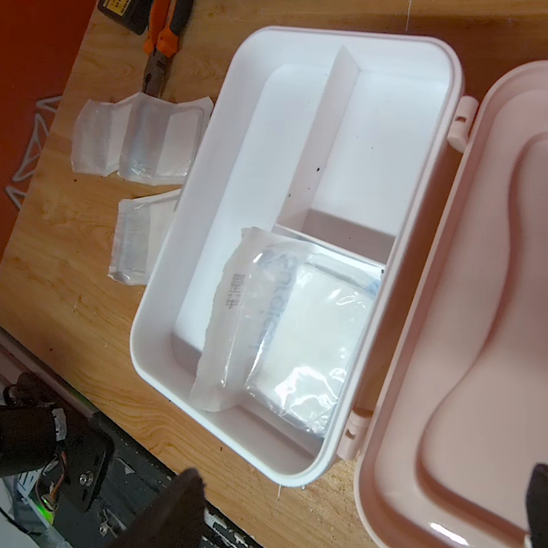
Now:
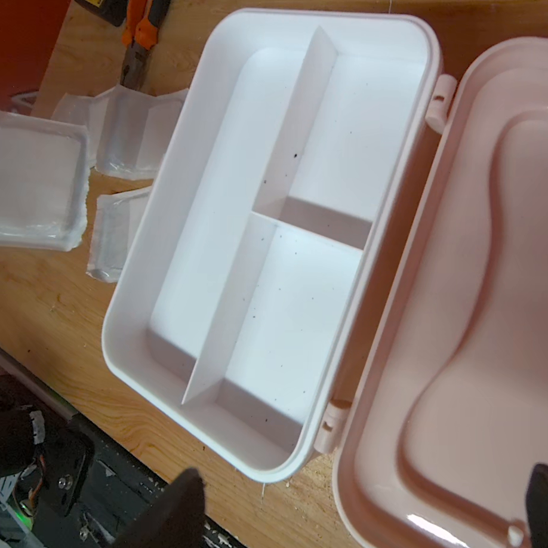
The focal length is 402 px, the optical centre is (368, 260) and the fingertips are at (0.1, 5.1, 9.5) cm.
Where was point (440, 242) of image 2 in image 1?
[461, 252]
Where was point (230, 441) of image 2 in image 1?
[252, 444]
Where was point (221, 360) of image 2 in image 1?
[244, 366]
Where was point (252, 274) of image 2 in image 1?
[274, 285]
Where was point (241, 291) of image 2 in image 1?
[263, 300]
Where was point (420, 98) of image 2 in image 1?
[442, 117]
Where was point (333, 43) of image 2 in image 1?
[355, 61]
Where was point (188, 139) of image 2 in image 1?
[214, 152]
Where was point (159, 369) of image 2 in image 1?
[183, 373]
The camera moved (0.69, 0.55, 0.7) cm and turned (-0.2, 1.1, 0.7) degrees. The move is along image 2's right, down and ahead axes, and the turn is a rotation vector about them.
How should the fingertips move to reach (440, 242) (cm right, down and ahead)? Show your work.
Match in image 1: (461, 252)
Lens distortion: small, but non-square pixels can throw off triangulation
Depth by eye: about 19.1 cm
Right of the camera = (x - centre x) * depth / focal length = (440 - 368) * 19.1 / 402 = 3.4 cm
Down from the camera = (y - centre y) * depth / focal length = (242 - 260) * 19.1 / 402 = -0.9 cm
From the fingertips = (right, down, depth) - fingertips = (3.4, -0.9, 19.1) - (0.1, 5.1, 9.5) = (3.3, -6.0, 9.6) cm
If I closed now, would that point be between the fingertips? no
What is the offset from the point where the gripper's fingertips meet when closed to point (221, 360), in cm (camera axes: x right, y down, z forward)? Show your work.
Match in image 1: (244, 366)
Lens distortion: small
Without the rotation = (244, 366) rotated by (0.2, -1.1, -0.7) degrees = (237, 367)
Disparity in x = 237 - 221 = 16 px
Pixels from centre = 237 - 368 = -131 px
Depth = (focal length * move right - pixels from centre * move ahead) / disparity = (402 * 0.69 - (-131) * 0.7) / 16 = (277.38 - (-91.7)) / 16 = 369.08 / 16 = 23.1 cm
Right of the camera: about -8.4 cm
Down from the camera: about 5.4 cm
From the fingertips = (right, down, depth) - fingertips = (-8.4, 5.4, 23.1) - (0.1, 5.1, 9.5) = (-8.5, 0.3, 13.6) cm
If I closed now, would that point be between the fingertips? no
